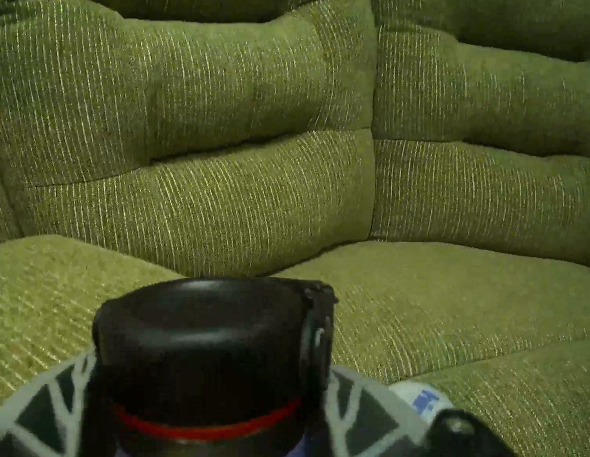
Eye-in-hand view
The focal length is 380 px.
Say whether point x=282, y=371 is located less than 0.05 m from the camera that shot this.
No.
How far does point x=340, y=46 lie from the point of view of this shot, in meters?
Roughly 0.665 m.
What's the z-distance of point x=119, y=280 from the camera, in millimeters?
Roughly 292 mm.
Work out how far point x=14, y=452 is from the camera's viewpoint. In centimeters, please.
Roughly 6.0 cm.
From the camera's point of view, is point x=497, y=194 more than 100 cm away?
No.
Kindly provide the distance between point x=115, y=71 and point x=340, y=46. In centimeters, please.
Roughly 39.1 cm.
